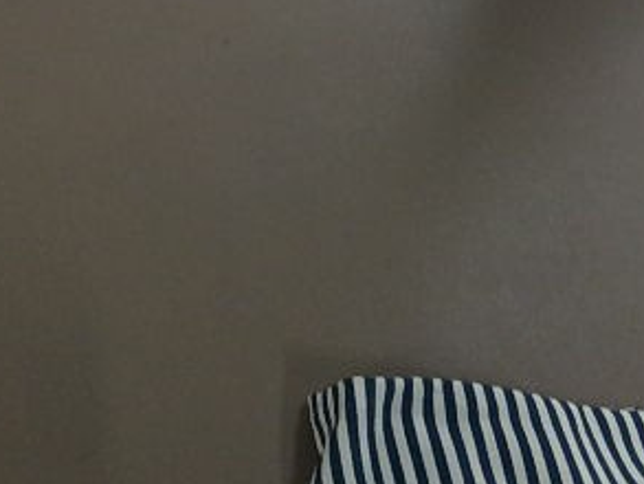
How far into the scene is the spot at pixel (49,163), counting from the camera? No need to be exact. Approx. 33cm.
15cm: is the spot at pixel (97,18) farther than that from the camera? Yes.
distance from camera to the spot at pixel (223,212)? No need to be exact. Approx. 33cm.
